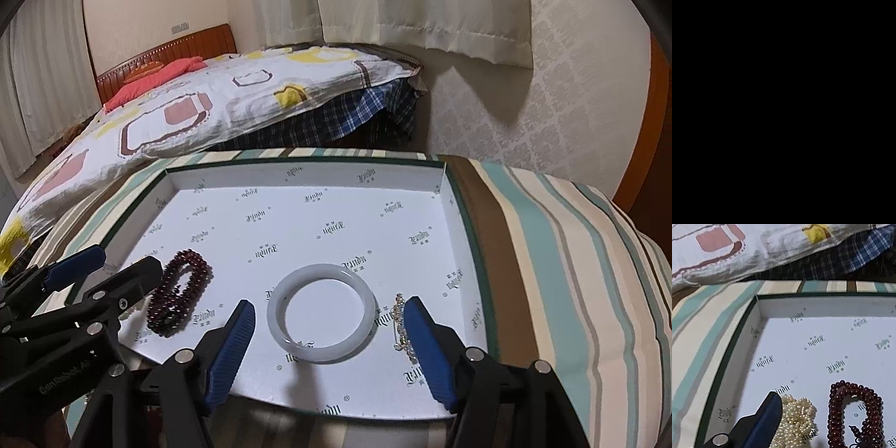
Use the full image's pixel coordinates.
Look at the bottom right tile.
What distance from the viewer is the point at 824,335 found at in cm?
24.7

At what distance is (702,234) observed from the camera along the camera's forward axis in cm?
57.4

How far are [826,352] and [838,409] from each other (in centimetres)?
7.2

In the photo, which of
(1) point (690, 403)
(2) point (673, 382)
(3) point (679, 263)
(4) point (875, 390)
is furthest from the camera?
(3) point (679, 263)

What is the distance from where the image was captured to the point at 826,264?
685 mm

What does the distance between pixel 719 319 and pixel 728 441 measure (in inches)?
9.78

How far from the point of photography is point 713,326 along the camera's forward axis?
0.976ft

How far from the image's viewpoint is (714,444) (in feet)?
0.25

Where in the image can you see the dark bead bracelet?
[856,426]

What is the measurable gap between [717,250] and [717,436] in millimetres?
535

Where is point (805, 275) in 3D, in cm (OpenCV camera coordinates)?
(6.2, -19.2, 68.3)

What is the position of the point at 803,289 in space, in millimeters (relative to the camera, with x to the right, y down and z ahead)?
(31, -77, 366)

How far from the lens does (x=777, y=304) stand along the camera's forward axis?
0.27 metres

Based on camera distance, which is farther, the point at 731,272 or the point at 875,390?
the point at 731,272

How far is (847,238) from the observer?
657 millimetres

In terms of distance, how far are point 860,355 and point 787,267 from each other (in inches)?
17.20

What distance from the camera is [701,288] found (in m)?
0.44

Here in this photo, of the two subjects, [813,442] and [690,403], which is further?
[690,403]
